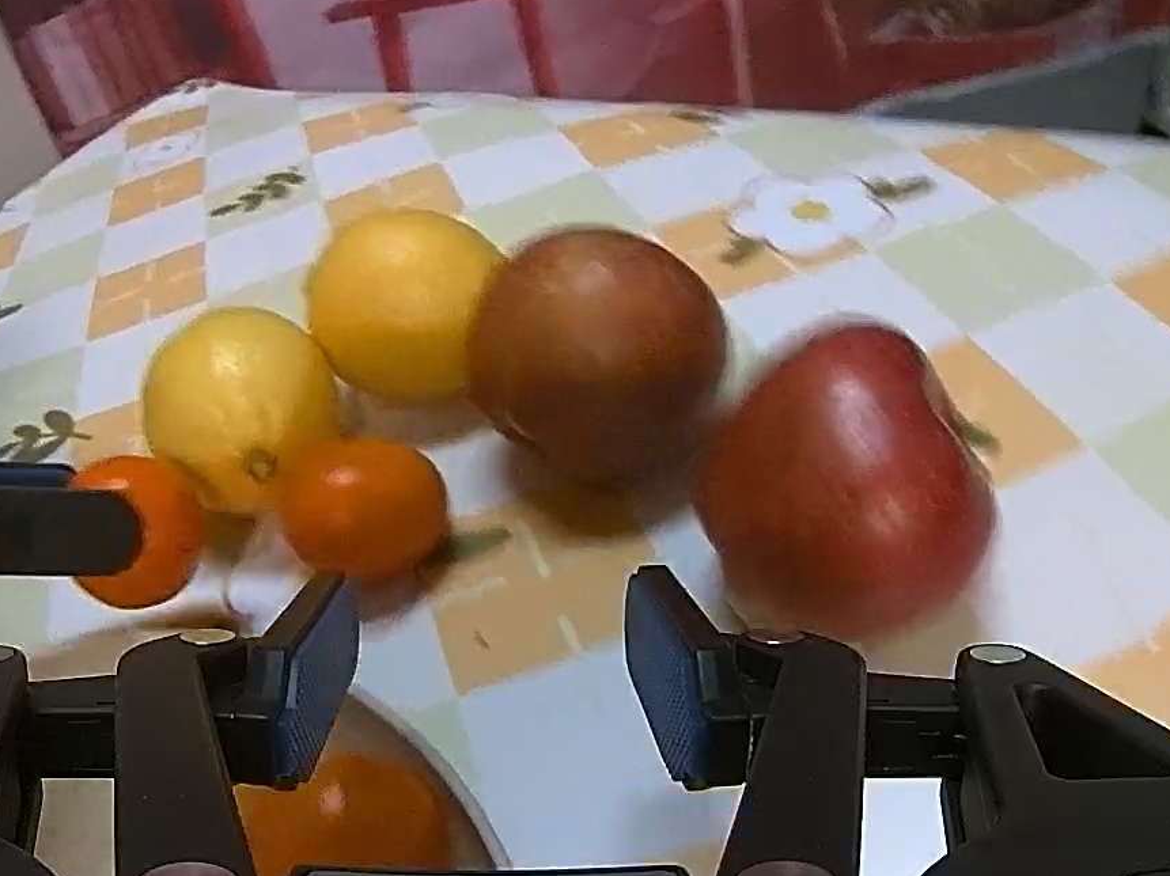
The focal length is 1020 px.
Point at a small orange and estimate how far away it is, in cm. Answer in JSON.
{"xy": [358, 504], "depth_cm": 23.8}
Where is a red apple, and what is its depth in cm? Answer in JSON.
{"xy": [841, 497], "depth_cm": 17.3}
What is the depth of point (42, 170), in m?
1.144
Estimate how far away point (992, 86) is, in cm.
99.4
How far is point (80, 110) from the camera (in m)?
0.835
